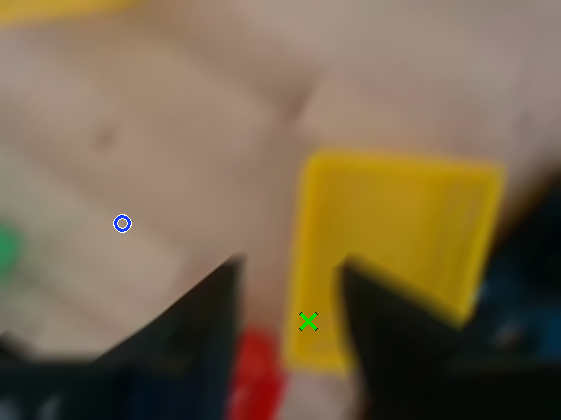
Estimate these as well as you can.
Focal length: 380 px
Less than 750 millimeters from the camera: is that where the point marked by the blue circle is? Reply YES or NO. YES
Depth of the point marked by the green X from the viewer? 303 millimeters
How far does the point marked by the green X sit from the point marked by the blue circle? 177 millimeters
